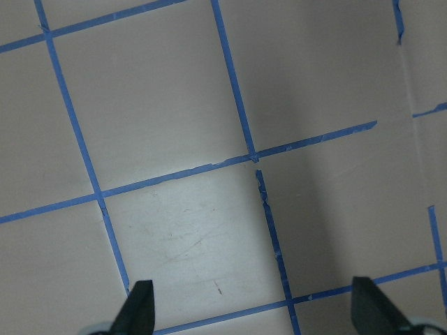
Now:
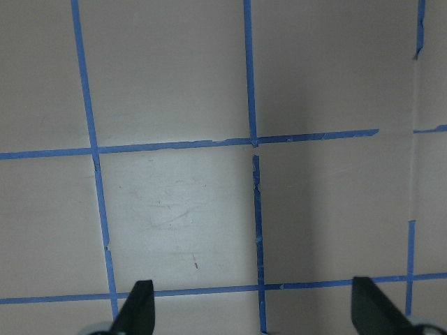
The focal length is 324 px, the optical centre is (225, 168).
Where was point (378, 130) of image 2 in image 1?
[376, 121]
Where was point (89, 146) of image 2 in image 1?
[92, 192]
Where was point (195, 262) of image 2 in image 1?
[218, 287]
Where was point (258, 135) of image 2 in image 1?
[256, 150]
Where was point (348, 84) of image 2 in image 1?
[337, 82]
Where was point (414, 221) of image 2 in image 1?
[433, 206]
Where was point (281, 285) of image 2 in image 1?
[309, 296]
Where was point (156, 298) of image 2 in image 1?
[186, 331]
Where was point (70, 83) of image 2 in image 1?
[63, 135]
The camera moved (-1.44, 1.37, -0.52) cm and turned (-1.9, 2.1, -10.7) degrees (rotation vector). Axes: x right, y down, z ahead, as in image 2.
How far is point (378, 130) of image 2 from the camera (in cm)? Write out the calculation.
In image 1: (376, 121)
Lens distortion: small
With the camera's turn undone = (376, 121) rotated by (1.9, -2.1, 10.7) degrees = (369, 138)
Disparity in x = 369 - 378 = -9 px, too small to triangulate
Depth by eye ≈ 48.1 cm
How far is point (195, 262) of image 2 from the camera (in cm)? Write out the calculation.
In image 1: (218, 287)
Lens distortion: small
With the camera's turn undone = (218, 287) rotated by (1.9, -2.1, 10.7) degrees = (186, 271)
Disparity in x = 186 - 195 = -9 px, too small to triangulate
Depth by eye ≈ 51.7 cm
